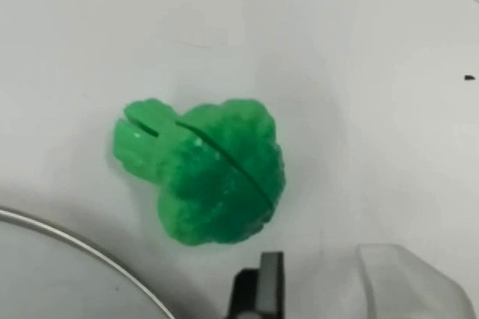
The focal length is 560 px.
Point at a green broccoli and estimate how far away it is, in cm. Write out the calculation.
Position in the image: (229, 167)
Opposite edges: (198, 106), (198, 245)
Apparent size = 245 - 106 = 139 px
True size ≈ 4.3 cm
Distance from the camera = focal length * true size / apparent size = 560 * 4.3 / 139 = 17.3 cm
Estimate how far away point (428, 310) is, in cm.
21.4
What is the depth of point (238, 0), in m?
0.213
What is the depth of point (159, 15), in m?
0.212
